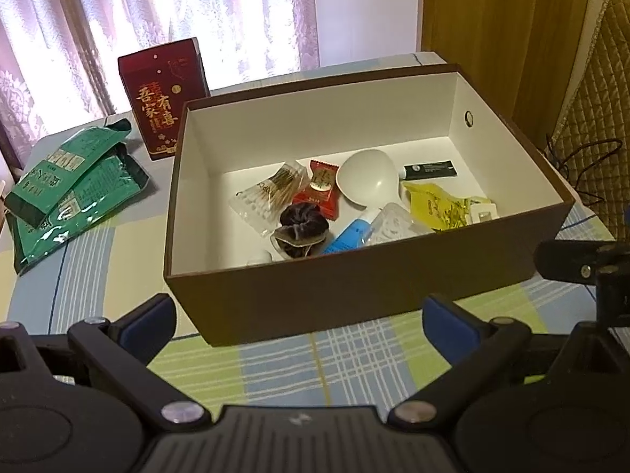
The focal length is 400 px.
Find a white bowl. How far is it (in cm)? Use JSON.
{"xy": [366, 178], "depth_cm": 45.8}
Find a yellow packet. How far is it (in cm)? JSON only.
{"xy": [435, 206], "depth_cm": 41.0}
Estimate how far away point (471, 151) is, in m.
0.47
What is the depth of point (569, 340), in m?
0.07
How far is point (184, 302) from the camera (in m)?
0.29
